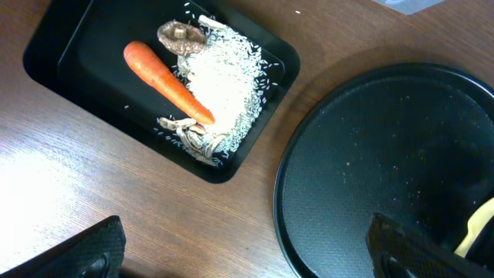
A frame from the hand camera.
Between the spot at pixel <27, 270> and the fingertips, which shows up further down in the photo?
The spot at pixel <27, 270>.
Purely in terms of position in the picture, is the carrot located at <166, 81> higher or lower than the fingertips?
Higher.
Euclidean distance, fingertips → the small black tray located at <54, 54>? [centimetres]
roughly 34.0 centimeters
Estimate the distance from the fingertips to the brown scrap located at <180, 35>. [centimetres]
26.5 centimeters.
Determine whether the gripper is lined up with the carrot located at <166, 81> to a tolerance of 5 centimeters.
nope
